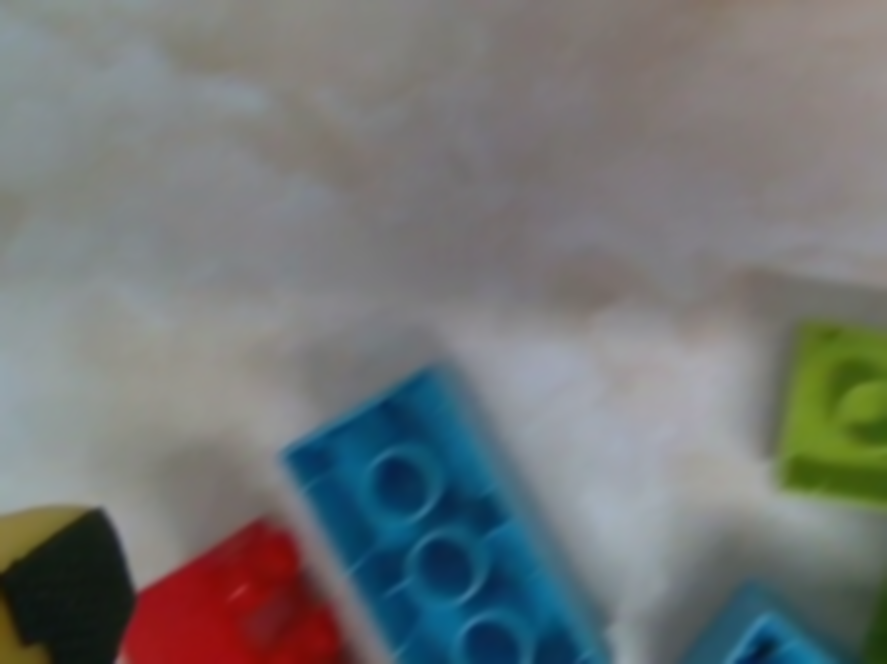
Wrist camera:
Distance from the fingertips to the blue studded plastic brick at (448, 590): 80 millimeters.
